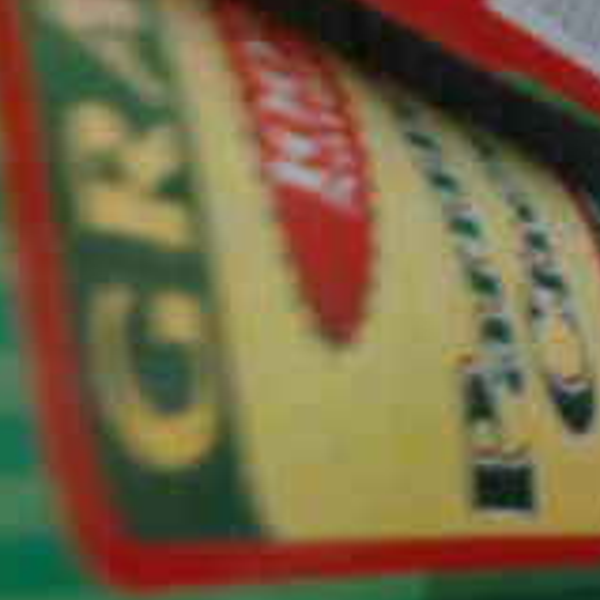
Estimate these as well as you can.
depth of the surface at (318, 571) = 9cm.
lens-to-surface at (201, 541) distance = 8cm.
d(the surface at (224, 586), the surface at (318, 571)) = 1cm.
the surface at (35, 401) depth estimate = 7cm.
